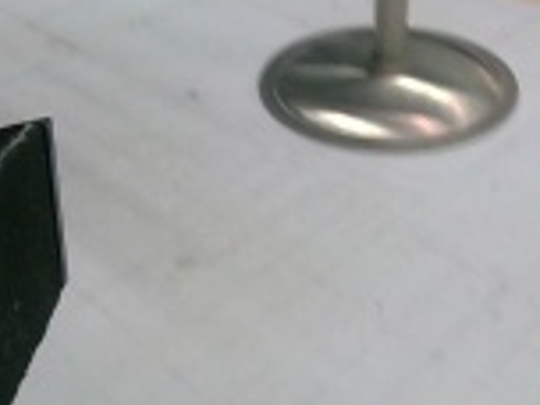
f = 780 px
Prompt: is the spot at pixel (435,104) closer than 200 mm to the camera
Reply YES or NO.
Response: NO

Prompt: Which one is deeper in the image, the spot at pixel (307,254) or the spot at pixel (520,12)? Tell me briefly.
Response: The farther one is the spot at pixel (520,12).

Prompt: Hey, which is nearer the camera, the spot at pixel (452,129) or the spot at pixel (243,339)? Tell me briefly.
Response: The spot at pixel (243,339), I think.

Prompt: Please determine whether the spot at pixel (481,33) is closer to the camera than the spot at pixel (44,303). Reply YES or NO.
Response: NO

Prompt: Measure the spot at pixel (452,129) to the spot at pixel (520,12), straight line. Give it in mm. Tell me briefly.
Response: About 172 mm.

